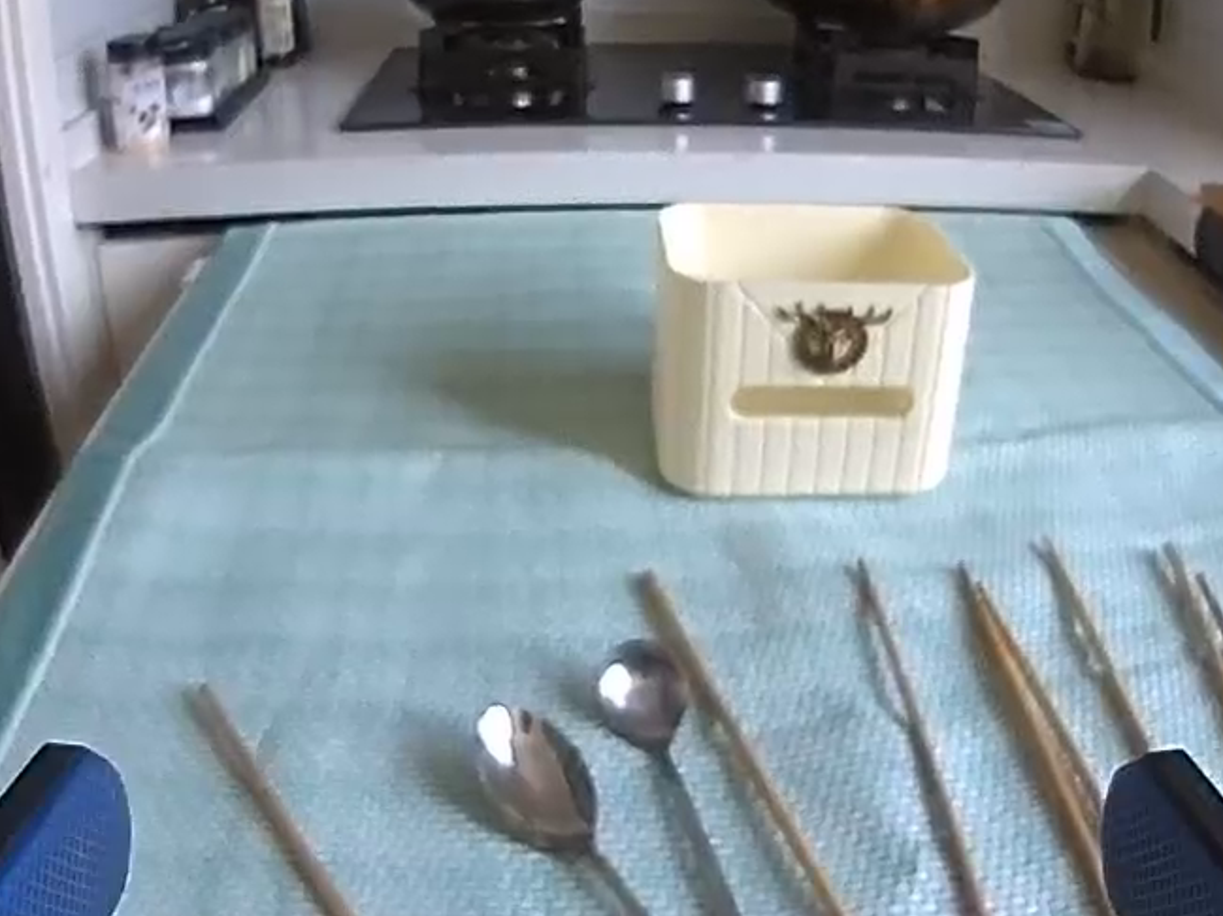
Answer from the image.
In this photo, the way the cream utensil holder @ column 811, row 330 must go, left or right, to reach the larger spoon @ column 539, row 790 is left.
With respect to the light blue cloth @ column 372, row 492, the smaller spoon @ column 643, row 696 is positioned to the right in the frame.
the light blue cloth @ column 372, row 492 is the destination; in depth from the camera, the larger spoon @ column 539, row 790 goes farther
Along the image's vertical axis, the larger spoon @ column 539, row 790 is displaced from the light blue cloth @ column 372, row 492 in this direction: down.
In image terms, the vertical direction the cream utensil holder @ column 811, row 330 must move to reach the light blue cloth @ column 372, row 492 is down.
